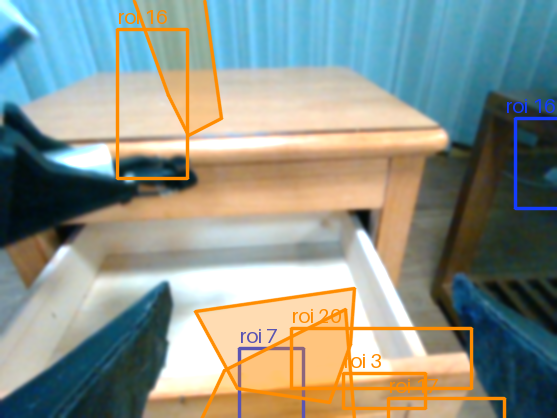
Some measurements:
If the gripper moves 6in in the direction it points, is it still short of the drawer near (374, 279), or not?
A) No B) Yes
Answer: B)
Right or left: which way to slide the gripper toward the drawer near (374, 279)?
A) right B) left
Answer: A)
